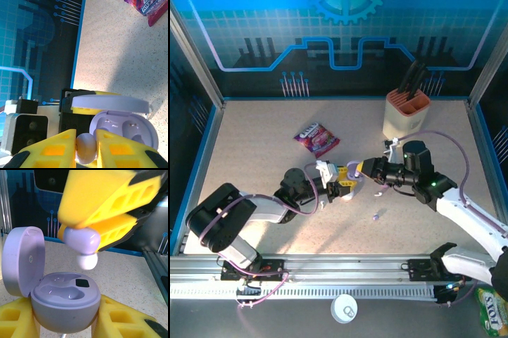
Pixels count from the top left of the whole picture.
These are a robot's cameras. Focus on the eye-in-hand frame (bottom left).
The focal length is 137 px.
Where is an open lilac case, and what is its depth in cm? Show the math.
Pixel: (64, 299)
Edges: (5, 243), (90, 324)
Apparent span = √((90 - 5)² + (324 - 243)²) = 117 px
Physical span ≈ 5.6 cm
Distance = focal length × physical span / apparent span = 137 × 5.6 / 117 = 6.6 cm
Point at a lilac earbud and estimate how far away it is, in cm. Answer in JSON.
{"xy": [82, 241], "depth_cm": 7.1}
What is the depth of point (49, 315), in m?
0.06
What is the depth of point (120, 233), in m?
0.11
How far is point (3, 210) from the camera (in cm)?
73.7
